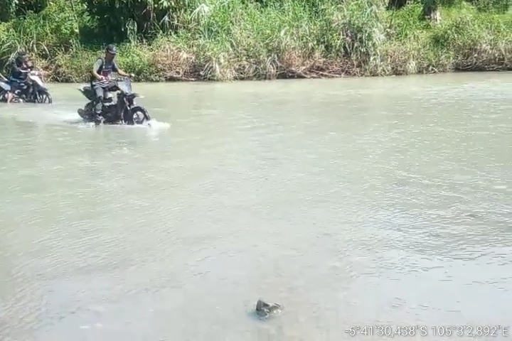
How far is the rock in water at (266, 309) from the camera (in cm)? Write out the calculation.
Edge pixels: (255, 308), (281, 308)
True span ≈ 16.2 cm
Span in the image = 281 - 255 = 26 px
Focal length ≈ 730 px
Depth = focal length × true span / span in the image = 730 × 16.2 / 26 = 454.8 cm
